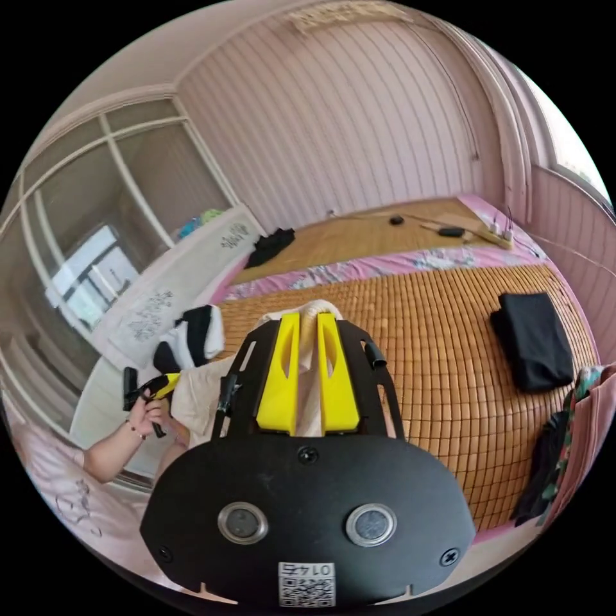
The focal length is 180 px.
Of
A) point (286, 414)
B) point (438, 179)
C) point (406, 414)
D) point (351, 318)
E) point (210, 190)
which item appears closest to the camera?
point (286, 414)

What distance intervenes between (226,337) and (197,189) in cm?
172.1

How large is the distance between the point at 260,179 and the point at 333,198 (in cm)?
74.7

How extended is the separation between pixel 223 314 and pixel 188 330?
0.364m

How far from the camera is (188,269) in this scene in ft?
3.890

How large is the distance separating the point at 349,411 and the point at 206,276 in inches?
61.35

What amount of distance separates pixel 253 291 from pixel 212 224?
2.871 feet

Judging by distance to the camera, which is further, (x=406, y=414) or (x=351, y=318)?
(x=351, y=318)

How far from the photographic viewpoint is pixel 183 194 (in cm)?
141.9

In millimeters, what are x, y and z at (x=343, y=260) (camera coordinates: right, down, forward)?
(183, -290, 929)

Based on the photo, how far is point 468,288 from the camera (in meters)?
0.476

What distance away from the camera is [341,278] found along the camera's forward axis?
2.681ft

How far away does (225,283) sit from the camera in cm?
142.0

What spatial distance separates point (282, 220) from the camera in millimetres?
1735

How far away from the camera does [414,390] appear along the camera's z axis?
0.371 m

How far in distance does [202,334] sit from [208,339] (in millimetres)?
36

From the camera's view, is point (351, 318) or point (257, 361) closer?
point (257, 361)

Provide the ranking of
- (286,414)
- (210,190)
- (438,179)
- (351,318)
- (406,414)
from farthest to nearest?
(210,190) → (438,179) → (351,318) → (406,414) → (286,414)

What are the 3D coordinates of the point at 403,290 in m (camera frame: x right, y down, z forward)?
(0.348, -0.089, 0.608)

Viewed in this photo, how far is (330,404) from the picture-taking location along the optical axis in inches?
2.54

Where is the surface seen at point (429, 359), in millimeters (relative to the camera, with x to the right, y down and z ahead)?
(319, 118, 409)

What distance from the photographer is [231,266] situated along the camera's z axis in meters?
1.514

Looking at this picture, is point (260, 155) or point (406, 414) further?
point (260, 155)
